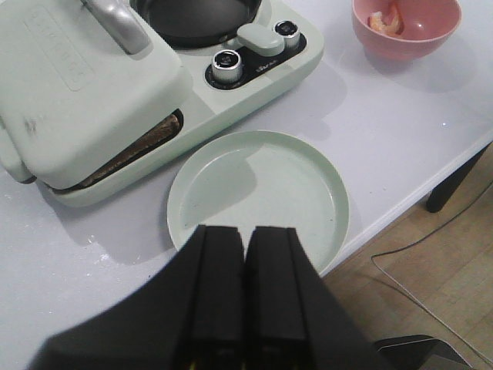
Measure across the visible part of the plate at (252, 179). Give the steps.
Physical span ≈ 18.2 cm
Opposite edges: (173, 181), (348, 210)
Apparent span = √((348 − 173)² + (210 − 181)²) = 177 px
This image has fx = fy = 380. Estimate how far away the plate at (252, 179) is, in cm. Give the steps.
Distance = focal length × physical span / apparent span = 380 × 18.2 / 177 = 39.1 cm
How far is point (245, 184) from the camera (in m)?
0.410
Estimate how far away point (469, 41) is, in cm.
53.0
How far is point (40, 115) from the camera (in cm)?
33.6
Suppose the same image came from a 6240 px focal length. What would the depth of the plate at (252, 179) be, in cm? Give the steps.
Distance = focal length × physical span / apparent span = 6240 × 18.2 / 177 = 641.6 cm
